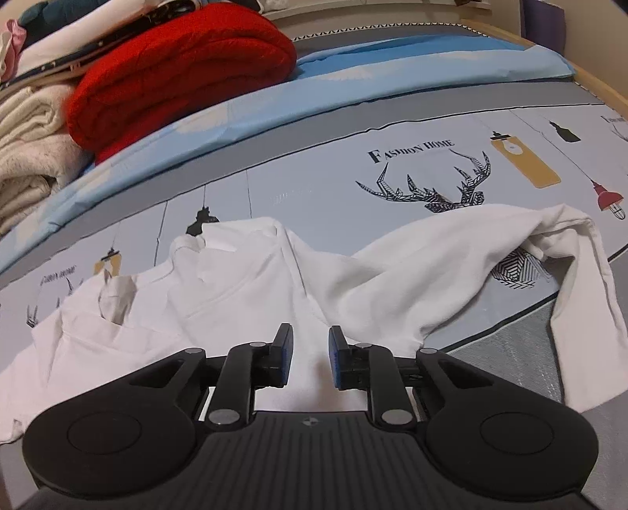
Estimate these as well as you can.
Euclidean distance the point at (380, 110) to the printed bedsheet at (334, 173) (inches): 7.3
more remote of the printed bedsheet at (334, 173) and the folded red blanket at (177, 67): folded red blanket
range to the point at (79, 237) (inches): 16.5
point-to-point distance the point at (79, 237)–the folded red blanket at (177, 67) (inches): 15.5
